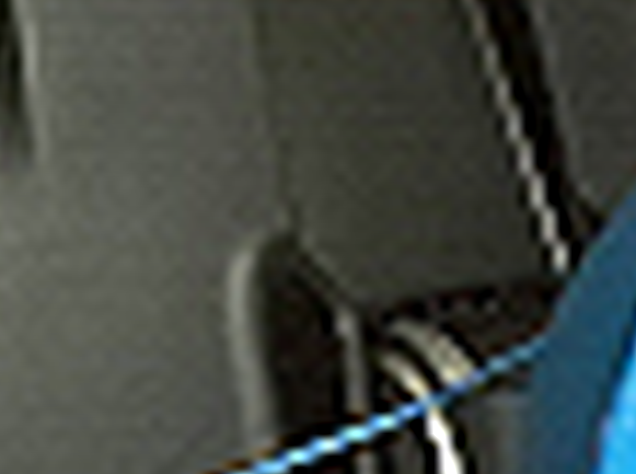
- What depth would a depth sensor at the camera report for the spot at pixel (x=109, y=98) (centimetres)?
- Approximately 50.3 centimeters
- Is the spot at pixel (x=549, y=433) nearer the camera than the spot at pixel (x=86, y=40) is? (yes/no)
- Yes
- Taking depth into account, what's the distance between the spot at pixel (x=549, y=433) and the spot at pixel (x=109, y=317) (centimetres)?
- Approximately 35.0 centimeters
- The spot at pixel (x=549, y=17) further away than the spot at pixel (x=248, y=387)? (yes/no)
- Yes
